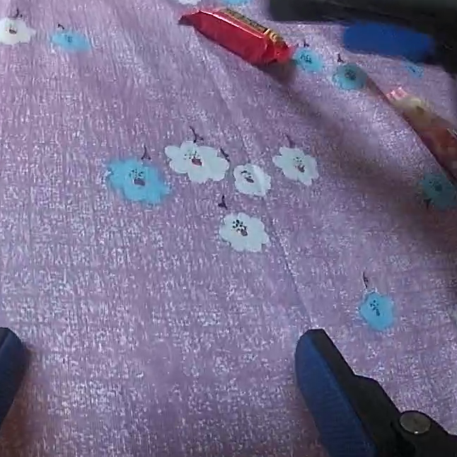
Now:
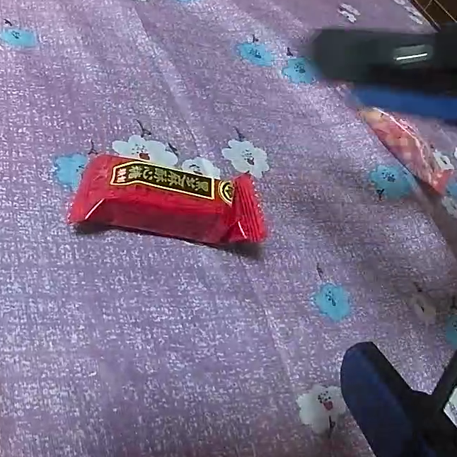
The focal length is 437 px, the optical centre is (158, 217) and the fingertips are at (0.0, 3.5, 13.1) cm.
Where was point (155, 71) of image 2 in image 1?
[206, 77]
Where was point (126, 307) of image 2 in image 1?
[175, 311]
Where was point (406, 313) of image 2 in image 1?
[448, 324]
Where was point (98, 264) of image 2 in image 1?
[149, 269]
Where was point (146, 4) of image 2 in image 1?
[196, 8]
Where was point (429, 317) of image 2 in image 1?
out of view
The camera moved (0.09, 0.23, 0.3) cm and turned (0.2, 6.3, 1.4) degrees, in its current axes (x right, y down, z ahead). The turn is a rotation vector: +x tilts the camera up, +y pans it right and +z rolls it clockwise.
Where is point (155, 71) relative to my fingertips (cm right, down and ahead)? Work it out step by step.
Same point in image 1: (206, 77)
Lens distortion: small
Corrected for the turn = (206, 77) rotated by (-0.2, -6.3, -1.4) degrees = (154, 79)
Shift in y = 79 − 71 = 8 px, too small to triangulate
Depth ≈ 21.3 cm
Right of the camera ≈ -0.2 cm
Down from the camera ≈ -7.4 cm
Offset = (right, down, depth) − fingertips = (-0.2, -7.4, 21.3) − (0.0, 3.5, 13.1) = (-0.2, -10.9, 8.2) cm
Would closing now pinch that exact spot? no
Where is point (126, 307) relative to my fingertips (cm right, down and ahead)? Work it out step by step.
Same point in image 1: (175, 311)
Lens distortion: small
Corrected for the turn = (175, 311) rotated by (-0.2, -6.3, -1.4) degrees = (129, 313)
Shift in y = 313 − 307 = 6 px, too small to triangulate
Depth ≈ 13.6 cm
Right of the camera = (x − centre x) × depth ÷ focal length = (126 − 158) × 13.6 ÷ 437 = -1.0 cm
Down from the camera = (y − centre y) × depth ÷ focal length = (307 − 217) × 13.6 ÷ 437 = 2.8 cm
Offset = (right, down, depth) − fingertips = (-1.0, 2.8, 13.6) − (0.0, 3.5, 13.1) = (-1.0, -0.7, 0.5) cm
Would closing now pinch that exact spot? maybe
